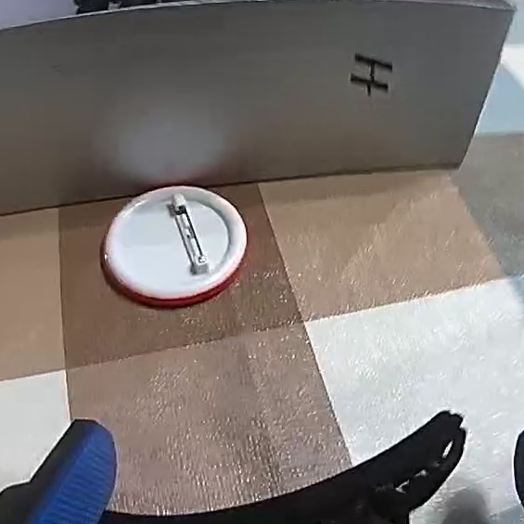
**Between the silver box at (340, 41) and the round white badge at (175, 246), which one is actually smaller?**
the round white badge

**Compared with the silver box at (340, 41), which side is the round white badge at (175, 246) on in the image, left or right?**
left

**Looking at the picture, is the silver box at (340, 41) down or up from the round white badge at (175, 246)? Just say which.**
up

